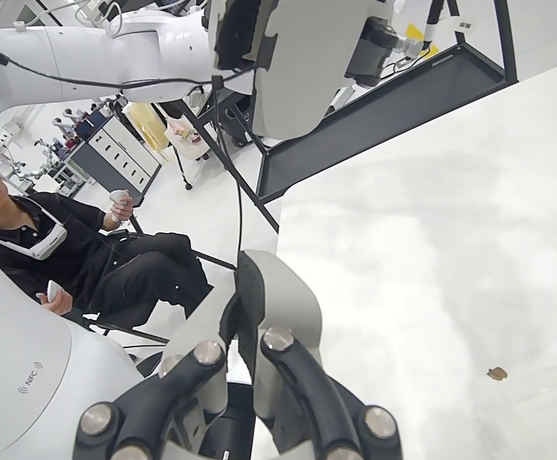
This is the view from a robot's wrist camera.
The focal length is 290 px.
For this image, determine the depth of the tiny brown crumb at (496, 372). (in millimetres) I'd say 255mm.
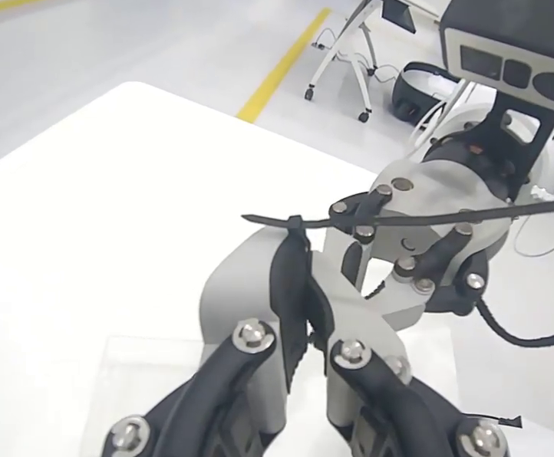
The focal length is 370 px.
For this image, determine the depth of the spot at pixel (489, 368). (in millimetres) I'd say 1327mm.
